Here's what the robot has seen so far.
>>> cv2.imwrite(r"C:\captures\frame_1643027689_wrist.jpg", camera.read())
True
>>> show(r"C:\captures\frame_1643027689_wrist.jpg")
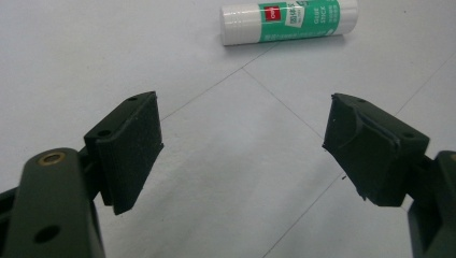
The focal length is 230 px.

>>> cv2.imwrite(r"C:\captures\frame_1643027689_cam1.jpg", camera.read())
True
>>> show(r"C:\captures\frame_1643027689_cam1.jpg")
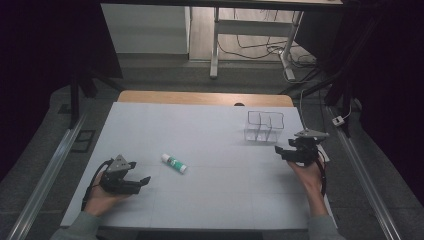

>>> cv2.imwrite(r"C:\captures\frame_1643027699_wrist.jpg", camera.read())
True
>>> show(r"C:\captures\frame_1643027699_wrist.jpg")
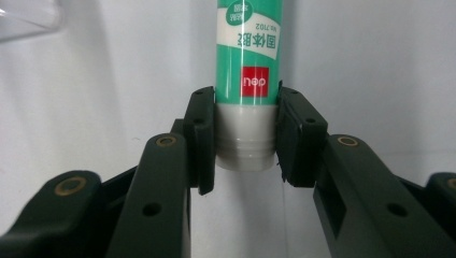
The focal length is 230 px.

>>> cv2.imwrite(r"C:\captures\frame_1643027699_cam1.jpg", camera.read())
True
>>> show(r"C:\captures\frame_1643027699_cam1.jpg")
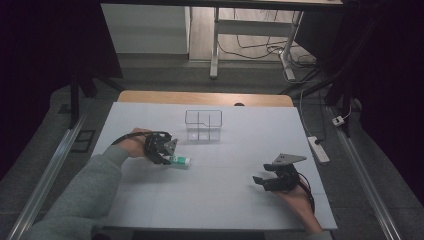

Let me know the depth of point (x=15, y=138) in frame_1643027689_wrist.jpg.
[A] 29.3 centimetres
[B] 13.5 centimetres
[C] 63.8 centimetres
[B]
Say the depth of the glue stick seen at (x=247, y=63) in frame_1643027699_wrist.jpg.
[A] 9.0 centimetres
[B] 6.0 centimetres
[A]
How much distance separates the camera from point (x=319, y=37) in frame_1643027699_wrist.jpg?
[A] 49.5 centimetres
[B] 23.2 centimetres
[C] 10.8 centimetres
[C]
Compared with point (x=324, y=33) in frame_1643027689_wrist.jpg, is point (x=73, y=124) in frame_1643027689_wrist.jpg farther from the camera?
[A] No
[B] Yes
[A]
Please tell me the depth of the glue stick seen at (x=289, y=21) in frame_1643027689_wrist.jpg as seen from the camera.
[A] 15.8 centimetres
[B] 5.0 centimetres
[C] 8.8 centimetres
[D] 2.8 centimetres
[A]
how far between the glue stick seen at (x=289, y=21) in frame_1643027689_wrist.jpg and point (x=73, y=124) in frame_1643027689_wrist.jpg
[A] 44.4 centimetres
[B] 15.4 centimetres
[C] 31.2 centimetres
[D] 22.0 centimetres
[B]
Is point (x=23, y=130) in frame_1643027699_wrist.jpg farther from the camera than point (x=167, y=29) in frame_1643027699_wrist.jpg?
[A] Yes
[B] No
[A]
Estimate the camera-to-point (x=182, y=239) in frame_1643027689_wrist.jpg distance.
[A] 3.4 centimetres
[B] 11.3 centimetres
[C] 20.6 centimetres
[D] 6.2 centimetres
[B]
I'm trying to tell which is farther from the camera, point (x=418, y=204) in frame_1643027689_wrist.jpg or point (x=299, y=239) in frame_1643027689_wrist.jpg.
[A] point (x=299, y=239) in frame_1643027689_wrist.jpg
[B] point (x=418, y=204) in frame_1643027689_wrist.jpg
[A]
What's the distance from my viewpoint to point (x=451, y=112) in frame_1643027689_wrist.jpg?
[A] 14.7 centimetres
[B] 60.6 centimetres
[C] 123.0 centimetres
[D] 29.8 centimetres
[A]
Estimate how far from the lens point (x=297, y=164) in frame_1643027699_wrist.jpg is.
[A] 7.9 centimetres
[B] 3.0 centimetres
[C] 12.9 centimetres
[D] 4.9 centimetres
[A]
